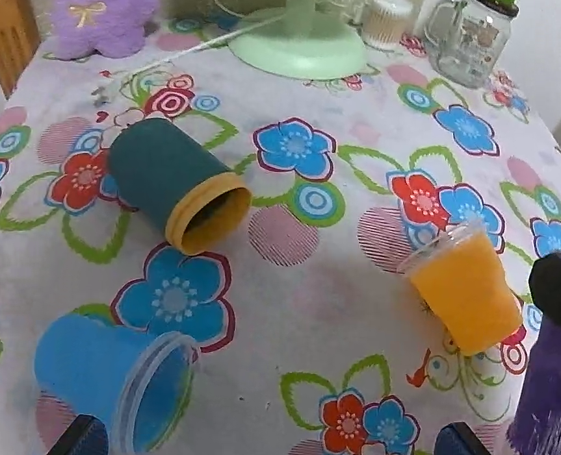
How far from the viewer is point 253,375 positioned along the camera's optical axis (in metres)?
0.24

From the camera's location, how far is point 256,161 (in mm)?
350

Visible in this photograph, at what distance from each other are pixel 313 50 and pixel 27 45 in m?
0.39

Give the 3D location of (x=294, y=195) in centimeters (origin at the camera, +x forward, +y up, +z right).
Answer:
(33.3, 2.7, 1.1)

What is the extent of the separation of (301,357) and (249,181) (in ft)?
0.51

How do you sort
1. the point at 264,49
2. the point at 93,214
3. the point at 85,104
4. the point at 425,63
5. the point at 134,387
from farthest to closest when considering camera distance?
the point at 425,63
the point at 264,49
the point at 85,104
the point at 93,214
the point at 134,387

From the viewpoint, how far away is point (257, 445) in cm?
21.7

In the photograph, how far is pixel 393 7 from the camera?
46.1cm

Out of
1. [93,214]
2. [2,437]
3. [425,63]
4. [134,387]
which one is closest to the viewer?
[134,387]

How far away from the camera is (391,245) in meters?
0.32

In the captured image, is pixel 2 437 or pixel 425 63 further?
pixel 425 63

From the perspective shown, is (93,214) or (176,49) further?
(176,49)

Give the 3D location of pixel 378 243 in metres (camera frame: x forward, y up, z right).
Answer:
(0.315, -0.012, 0.079)

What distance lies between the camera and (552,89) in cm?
66.4

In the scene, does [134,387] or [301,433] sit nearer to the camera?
[134,387]

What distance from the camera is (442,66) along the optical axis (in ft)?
1.61

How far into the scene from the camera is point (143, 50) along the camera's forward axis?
45.1 centimetres

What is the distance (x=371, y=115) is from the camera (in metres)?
0.41

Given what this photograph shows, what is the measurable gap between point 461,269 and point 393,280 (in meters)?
0.07

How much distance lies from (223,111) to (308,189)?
126mm

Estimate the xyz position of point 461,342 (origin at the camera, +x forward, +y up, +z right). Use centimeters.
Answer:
(25.2, -7.6, 12.8)

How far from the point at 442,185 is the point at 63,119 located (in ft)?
1.27

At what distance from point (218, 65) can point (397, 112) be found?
0.684ft
